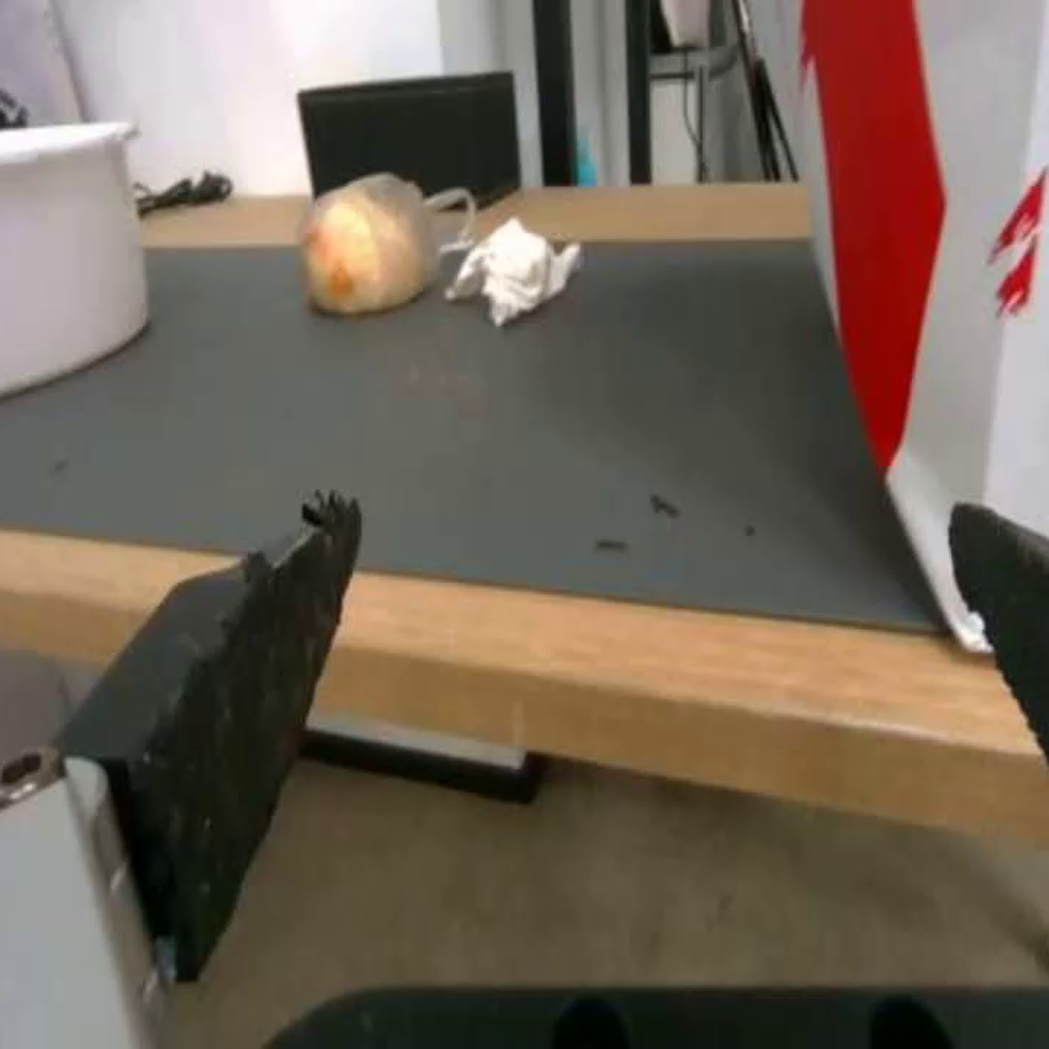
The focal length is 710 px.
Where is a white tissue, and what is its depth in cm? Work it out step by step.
Position in the image: (512, 267)
Edges: (472, 249), (555, 295)
Apparent size = √((555 − 472)² + (295 − 249)²) = 95 px
Physical size ≈ 5.6 cm
Depth = focal length × physical size / apparent size = 710 × 5.6 / 95 = 41.9 cm
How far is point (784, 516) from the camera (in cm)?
25.7
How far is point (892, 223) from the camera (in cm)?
19.6
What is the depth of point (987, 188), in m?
0.165
